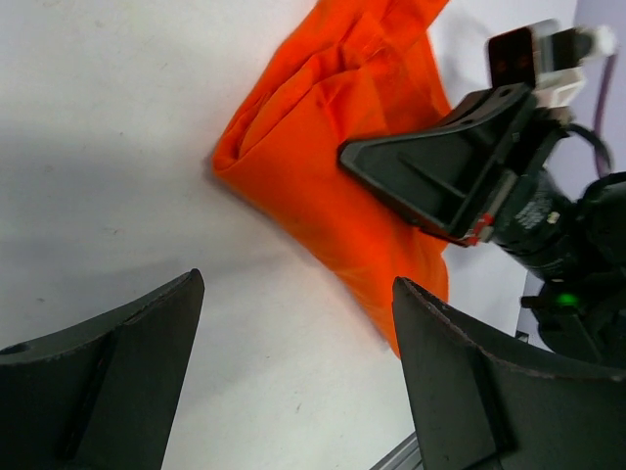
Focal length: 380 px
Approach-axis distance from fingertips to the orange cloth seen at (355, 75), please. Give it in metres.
0.109 meters

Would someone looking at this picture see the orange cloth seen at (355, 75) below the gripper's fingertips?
Nope

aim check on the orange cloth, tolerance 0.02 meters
Nope

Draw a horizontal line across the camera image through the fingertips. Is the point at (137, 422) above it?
Nope

